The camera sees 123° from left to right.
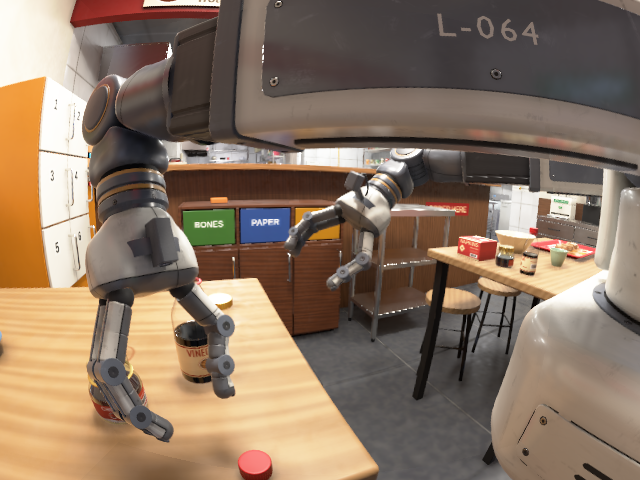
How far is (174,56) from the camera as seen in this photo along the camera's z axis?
0.465ft

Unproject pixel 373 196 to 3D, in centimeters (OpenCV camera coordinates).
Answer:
(8.3, -6.7, 45.3)

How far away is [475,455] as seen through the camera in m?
0.859

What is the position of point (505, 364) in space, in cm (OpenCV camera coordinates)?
(112.3, 75.4, 145.9)

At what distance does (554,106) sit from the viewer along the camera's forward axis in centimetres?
8.1

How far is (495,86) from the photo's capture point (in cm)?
8.7

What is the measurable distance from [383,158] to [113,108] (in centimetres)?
632.9

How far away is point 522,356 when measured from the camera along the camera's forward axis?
0.401 ft

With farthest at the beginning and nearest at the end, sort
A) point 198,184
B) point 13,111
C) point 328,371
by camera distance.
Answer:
point 198,184 > point 328,371 > point 13,111

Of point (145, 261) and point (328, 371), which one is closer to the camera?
point (145, 261)

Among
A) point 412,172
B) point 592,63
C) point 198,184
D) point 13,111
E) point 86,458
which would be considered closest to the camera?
point 592,63

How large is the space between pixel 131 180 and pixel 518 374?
27.0cm

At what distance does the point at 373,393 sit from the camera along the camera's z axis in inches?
52.11

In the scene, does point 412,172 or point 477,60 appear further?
point 412,172

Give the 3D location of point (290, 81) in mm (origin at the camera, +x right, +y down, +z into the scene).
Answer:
(-12, -67, 113)

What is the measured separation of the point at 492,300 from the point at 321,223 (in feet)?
8.570

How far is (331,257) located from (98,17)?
2269mm

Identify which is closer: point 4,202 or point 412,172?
point 412,172

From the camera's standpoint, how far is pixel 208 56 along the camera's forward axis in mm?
134

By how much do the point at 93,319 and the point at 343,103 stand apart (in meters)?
0.589

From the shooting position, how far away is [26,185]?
73.6cm

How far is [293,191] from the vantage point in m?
2.026

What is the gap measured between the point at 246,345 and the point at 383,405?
42.82 inches
